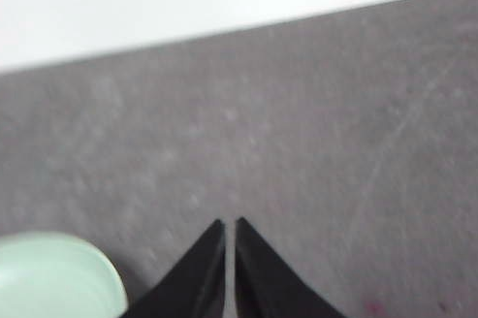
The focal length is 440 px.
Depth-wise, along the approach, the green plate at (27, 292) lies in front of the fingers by 14.8 cm.
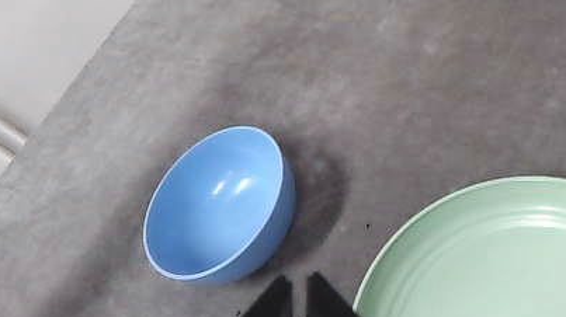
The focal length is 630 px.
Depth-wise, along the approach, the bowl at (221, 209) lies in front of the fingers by 38.3 cm.
